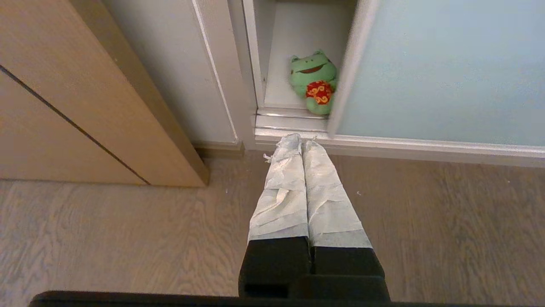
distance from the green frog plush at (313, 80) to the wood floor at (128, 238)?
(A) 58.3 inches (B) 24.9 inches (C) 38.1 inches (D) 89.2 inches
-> B
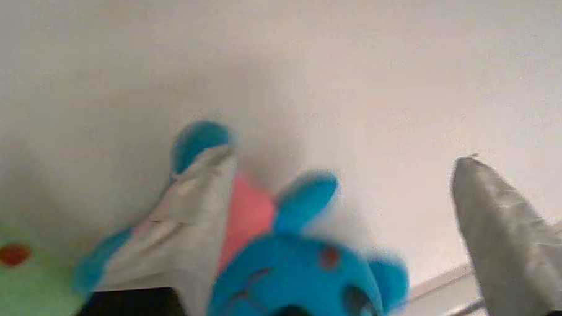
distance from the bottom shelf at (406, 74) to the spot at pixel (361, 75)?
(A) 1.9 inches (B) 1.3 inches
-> A
